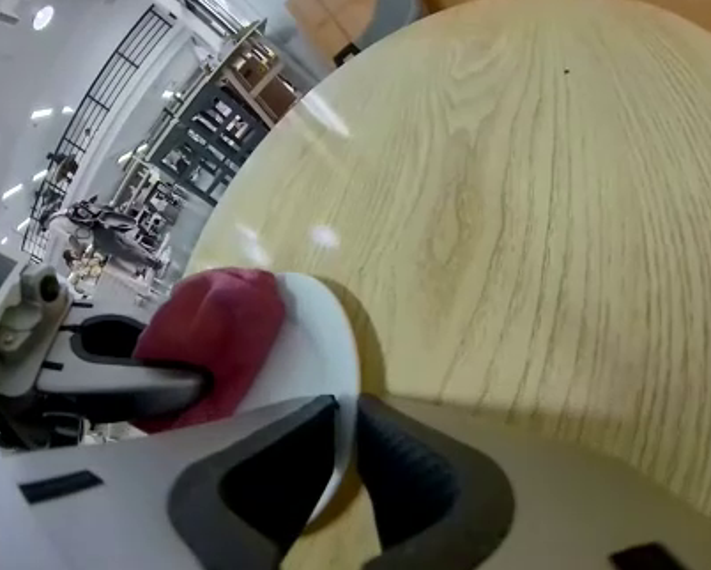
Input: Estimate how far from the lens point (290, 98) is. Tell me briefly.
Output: Roughly 2502 millimetres.
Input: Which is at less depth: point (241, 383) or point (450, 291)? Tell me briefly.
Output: Should be point (450, 291).
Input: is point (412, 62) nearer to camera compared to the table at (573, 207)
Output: nope
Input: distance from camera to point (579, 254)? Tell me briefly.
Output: The camera is 84 millimetres from point (579, 254).
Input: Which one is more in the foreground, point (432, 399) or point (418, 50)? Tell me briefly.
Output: Point (432, 399) is nearer.
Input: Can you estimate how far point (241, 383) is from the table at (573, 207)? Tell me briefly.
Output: They're about 197 millimetres apart.
